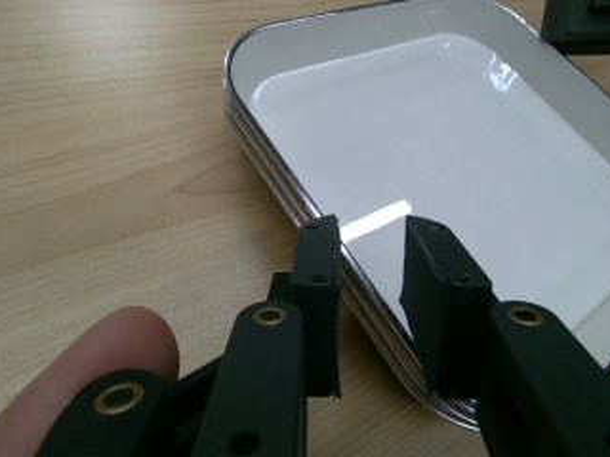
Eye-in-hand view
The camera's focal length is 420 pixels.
The actual distance between the point at column 565, row 94 and the point at column 27, row 69 is close to 22.5 centimeters.
From the viewpoint of this photo, the point at column 565, row 94 is 18.5 centimeters away.
In the comparison between the point at column 27, row 69 and the point at column 56, row 328, the closer to the camera is the point at column 56, row 328.
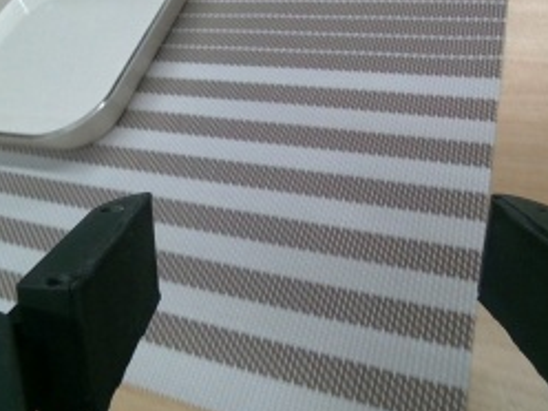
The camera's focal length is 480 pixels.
The actual distance between the point at column 330, row 25 and the point at column 18, row 87 is close to 17.6 centimeters.
From the viewpoint of this photo, the point at column 420, row 407 is 13.9 centimeters away.
In the comparison between the point at column 467, row 405 and the point at column 330, row 25, the closer to the camera is the point at column 467, row 405.
